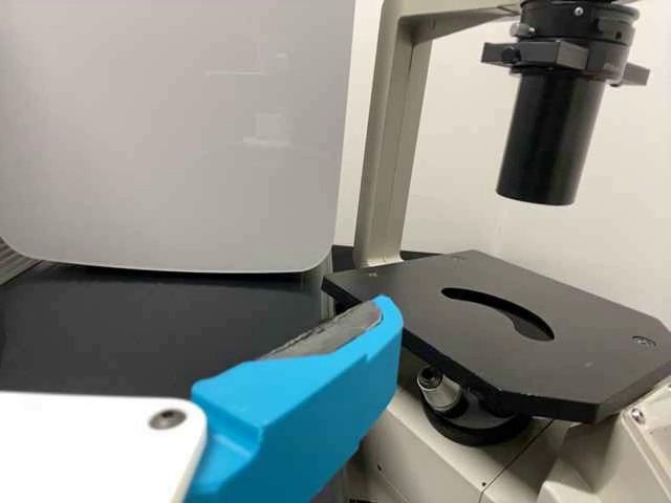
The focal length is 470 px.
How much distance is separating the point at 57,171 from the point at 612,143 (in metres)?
0.726

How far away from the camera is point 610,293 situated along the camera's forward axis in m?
0.768

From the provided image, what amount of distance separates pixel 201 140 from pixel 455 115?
0.513 m

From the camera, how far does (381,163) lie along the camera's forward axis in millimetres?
455

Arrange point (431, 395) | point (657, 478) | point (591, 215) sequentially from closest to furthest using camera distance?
point (657, 478), point (431, 395), point (591, 215)

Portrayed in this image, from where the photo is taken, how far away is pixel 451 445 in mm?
348

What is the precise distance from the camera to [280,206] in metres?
0.451

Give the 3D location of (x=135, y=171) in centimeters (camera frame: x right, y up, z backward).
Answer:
(-18.3, 7.3, -43.5)

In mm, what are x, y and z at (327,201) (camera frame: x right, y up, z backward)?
(-7, 47, -449)

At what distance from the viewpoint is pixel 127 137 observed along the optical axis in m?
0.423

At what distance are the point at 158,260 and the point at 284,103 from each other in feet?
0.657

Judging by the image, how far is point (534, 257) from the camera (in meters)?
0.831

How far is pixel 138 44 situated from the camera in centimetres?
39.3

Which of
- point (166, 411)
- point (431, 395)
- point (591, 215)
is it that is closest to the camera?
point (166, 411)

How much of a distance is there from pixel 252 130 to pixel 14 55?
0.668 ft

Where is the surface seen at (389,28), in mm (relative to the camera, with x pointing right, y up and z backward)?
(47, 191, -408)

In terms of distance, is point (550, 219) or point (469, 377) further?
point (550, 219)

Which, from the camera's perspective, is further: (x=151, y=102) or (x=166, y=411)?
(x=151, y=102)

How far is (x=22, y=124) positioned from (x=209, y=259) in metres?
0.199

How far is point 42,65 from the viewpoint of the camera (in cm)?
39.7

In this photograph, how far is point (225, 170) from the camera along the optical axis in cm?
43.7

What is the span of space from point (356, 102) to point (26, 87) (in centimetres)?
53.2

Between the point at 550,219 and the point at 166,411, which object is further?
the point at 550,219
